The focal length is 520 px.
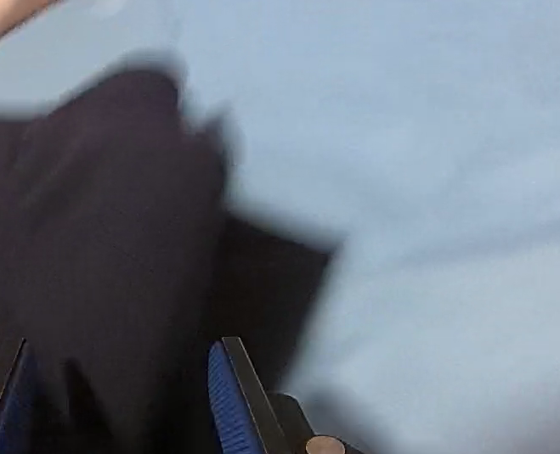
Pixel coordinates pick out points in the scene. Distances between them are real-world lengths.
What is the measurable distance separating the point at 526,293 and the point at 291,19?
0.253 m

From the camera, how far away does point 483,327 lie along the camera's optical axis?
16.6cm

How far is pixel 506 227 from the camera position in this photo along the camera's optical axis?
18.5cm

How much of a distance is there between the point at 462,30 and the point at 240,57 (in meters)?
0.148

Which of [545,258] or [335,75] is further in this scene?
[335,75]

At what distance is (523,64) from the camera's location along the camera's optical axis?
0.756 ft

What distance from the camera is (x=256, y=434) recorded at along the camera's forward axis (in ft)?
0.280

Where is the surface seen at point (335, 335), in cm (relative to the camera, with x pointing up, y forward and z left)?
(-3.9, 18.7, -2.1)

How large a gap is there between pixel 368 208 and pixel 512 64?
108mm

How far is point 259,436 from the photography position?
8.4 centimetres

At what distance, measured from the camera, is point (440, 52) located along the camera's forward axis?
0.261 metres

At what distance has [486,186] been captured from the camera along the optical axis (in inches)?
7.91

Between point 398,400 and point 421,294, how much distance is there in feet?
0.129

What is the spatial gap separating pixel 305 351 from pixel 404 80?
0.490 feet

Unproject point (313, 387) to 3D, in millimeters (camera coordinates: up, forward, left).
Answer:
(-54, 175, -14)

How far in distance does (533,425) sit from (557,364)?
21 millimetres

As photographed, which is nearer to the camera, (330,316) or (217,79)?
(330,316)

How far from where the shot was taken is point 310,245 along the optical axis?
214 millimetres

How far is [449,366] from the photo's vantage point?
0.163 meters

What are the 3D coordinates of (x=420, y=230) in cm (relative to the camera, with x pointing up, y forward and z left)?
(-0.2, 20.1, -5.6)

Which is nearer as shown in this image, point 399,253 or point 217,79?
point 399,253
